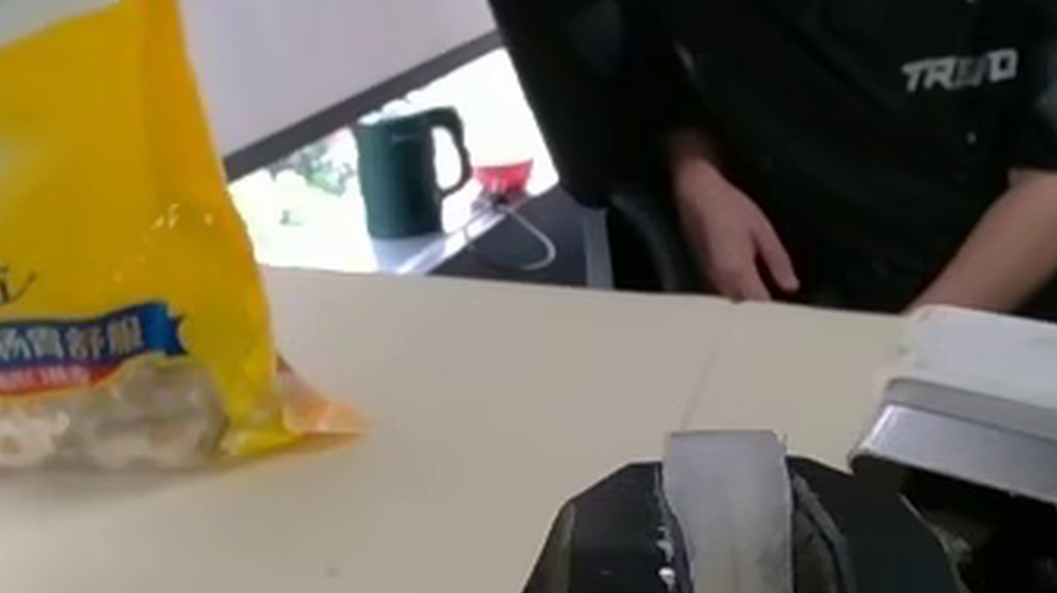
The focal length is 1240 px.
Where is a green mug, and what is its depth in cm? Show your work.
Pixel: (396, 145)
Endpoints: (406, 118), (425, 232)
Size in the image = √((425 − 406)² + (232 − 118)²) = 116 px
Actual size ≈ 14.8 cm
Depth = focal length × actual size ÷ size in the image = 1240 × 14.8 ÷ 116 = 158.2 cm
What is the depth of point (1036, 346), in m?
0.168
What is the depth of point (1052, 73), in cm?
101.8
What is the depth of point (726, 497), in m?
0.091
